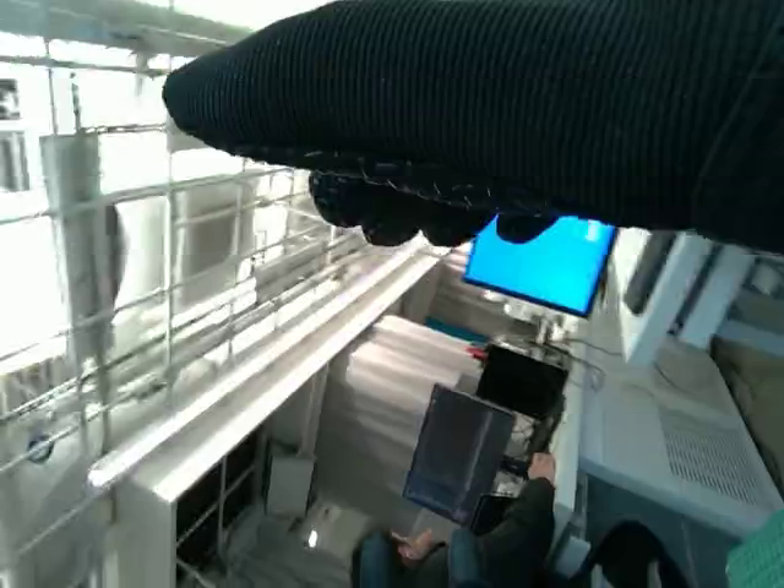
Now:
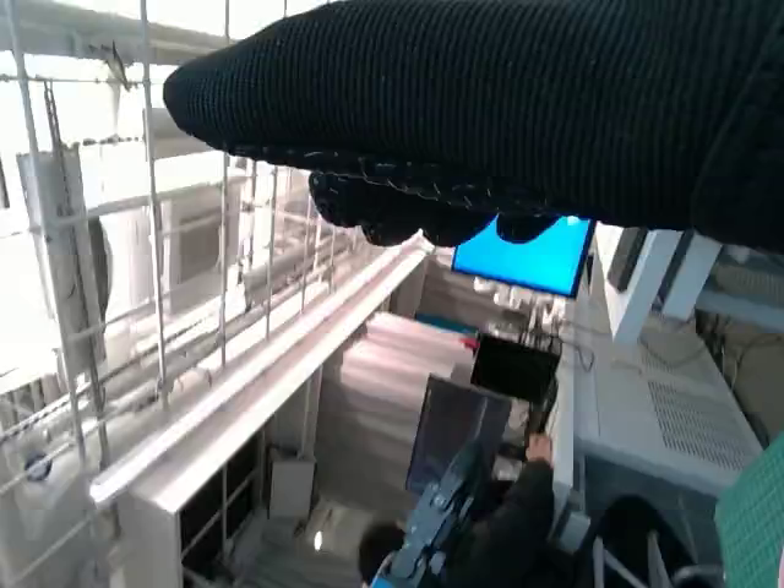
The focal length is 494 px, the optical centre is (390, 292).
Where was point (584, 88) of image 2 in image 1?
on the gripper
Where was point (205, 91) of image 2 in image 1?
on the gripper
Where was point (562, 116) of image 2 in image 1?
on the gripper
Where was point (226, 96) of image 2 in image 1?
on the gripper
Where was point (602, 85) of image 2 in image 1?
on the gripper
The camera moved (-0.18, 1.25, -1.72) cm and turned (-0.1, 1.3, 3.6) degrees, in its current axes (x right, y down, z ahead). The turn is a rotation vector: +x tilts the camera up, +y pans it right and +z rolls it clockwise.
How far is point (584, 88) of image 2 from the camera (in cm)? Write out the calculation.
Match in image 1: it moves with the camera, so can't triangulate
Estimated depth ≈ 5.7 cm
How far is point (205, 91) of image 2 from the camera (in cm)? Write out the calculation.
Match in image 1: it moves with the camera, so can't triangulate
Estimated depth ≈ 7.6 cm
